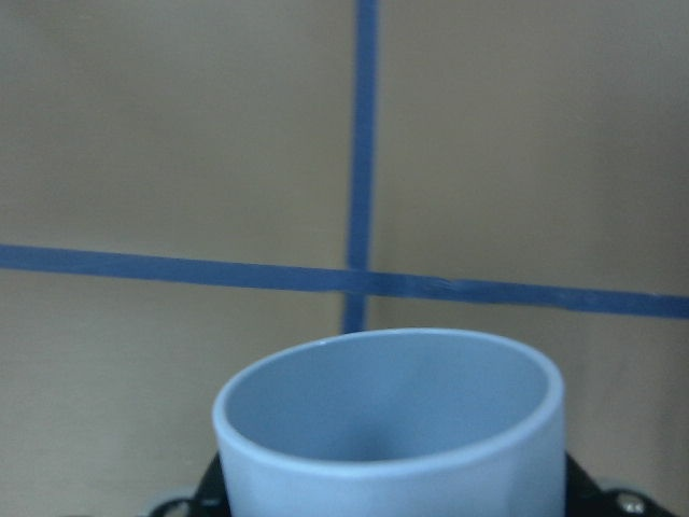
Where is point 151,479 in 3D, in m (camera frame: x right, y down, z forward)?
(-0.080, 0.091, 0.206)

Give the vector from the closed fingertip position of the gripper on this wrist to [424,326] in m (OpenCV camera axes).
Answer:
(0.021, -0.029, 0.053)

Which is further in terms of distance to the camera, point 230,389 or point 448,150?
point 448,150

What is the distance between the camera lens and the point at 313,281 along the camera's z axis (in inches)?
8.38

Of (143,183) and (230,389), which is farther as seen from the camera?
(143,183)

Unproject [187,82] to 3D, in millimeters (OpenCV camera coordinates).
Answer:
(-68, -76, 215)

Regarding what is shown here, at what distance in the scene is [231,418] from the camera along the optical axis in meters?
0.129

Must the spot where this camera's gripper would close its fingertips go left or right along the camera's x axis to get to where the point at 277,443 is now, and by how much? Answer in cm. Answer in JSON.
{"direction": "left", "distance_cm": 3.0}

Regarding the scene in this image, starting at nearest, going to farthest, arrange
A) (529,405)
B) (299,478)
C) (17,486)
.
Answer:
(299,478)
(529,405)
(17,486)

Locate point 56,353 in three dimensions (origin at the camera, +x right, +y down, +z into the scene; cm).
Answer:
(-12.0, 3.9, 20.7)

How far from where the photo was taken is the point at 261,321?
211 millimetres

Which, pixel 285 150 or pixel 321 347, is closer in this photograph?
pixel 321 347

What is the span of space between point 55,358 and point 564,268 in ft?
0.719

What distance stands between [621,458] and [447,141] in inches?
6.16

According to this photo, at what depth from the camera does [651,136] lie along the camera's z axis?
8.72 inches

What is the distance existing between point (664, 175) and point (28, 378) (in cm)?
28.7

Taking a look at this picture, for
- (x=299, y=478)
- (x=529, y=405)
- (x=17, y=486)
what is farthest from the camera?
(x=17, y=486)

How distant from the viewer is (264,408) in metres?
0.134

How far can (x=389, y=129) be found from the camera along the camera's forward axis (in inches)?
8.55

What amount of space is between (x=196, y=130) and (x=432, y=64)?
0.106 meters

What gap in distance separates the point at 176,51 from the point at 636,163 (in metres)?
0.208

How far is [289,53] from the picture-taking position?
0.712ft

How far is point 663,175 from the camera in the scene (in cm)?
22.1

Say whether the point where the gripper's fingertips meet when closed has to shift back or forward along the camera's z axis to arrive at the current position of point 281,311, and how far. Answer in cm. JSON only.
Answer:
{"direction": "forward", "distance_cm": 5.1}

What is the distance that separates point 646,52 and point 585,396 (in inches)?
6.14

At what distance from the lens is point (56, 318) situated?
8.17 inches

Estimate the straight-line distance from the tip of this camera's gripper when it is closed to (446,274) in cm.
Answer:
8.2
